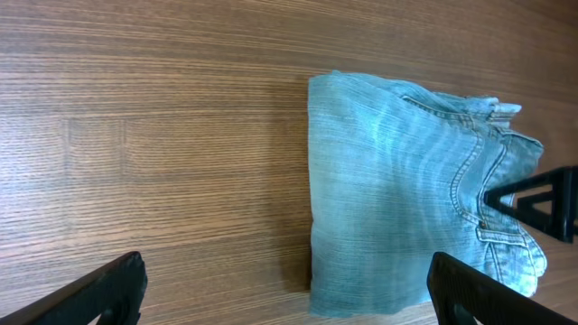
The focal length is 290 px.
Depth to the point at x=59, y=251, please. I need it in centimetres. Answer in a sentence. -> The camera is separated from the point at x=59, y=251 by 20.9 centimetres.
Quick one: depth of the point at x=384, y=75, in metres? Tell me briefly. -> The point at x=384, y=75 is at a depth of 0.314 metres.
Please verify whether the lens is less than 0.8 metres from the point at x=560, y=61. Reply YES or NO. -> YES
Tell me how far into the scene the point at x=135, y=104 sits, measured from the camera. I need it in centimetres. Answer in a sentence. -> The camera sees the point at x=135, y=104 at a depth of 22.9 centimetres.
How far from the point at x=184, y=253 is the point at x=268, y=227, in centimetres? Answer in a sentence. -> In the real scene, the point at x=268, y=227 and the point at x=184, y=253 are separated by 7.3 centimetres, point to point.
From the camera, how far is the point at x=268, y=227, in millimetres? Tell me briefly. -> The point at x=268, y=227 sits 265 millimetres from the camera.
